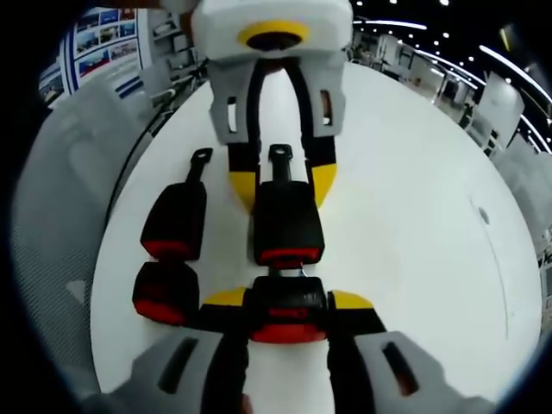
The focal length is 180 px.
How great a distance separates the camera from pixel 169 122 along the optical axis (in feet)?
0.985

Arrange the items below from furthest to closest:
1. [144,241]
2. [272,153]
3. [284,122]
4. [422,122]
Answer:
[422,122], [284,122], [272,153], [144,241]

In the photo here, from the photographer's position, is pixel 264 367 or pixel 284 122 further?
pixel 284 122

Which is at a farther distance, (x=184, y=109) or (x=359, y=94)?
(x=359, y=94)

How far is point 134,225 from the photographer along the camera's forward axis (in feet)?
0.517

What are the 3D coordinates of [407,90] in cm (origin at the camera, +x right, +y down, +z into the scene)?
(75.9, -73.1, 71.9)

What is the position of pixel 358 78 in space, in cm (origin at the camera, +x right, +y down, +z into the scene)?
(35.5, -61.6, 62.4)

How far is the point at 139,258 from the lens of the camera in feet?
0.450

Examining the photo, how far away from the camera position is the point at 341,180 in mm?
203

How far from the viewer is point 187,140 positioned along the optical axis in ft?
0.825

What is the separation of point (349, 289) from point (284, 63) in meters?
0.178

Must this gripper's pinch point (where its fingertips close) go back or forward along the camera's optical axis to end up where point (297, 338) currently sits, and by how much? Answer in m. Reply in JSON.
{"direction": "back", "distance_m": 0.031}

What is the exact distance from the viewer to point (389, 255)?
149mm

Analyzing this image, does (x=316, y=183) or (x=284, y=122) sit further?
(x=284, y=122)

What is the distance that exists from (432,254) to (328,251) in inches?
5.06

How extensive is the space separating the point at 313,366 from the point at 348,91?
606 mm

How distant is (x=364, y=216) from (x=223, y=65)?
0.180m

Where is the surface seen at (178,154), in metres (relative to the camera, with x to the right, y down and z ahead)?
(-0.152, -0.083, 0.229)

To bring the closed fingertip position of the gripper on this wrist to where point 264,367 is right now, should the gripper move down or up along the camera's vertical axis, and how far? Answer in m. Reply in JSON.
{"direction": "down", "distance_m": 0.051}

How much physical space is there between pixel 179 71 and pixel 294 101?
2.395m

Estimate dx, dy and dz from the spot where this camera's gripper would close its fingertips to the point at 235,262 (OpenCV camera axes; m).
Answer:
(-0.043, -0.019, 0.018)

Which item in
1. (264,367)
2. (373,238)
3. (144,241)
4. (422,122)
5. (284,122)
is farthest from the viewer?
(422,122)

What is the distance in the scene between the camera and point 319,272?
14.1cm

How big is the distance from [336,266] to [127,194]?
0.891 ft

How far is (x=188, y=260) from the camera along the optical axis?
5.28 inches

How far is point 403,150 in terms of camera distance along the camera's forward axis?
0.260 meters

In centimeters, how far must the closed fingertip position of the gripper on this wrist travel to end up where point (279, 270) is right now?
2.1
